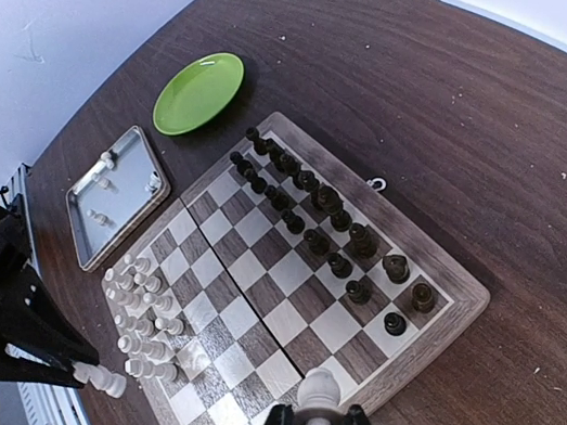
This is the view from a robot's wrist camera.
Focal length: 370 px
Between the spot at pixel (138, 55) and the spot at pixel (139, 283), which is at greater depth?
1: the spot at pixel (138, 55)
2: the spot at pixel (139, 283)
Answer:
1: the spot at pixel (138, 55)
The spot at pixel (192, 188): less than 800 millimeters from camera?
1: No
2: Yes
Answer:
2: Yes
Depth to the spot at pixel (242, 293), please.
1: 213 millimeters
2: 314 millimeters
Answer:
2: 314 millimeters
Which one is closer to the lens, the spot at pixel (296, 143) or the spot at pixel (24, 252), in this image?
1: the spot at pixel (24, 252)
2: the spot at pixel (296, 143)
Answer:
1: the spot at pixel (24, 252)
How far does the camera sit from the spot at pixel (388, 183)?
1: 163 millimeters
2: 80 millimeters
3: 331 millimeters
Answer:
3: 331 millimeters
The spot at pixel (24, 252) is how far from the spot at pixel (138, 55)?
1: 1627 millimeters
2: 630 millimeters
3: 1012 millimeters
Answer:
2: 630 millimeters
